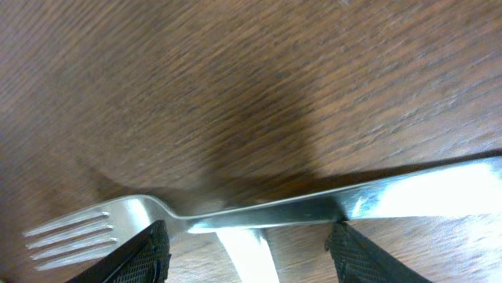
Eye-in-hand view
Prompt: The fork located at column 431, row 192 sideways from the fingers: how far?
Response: right by 62 mm

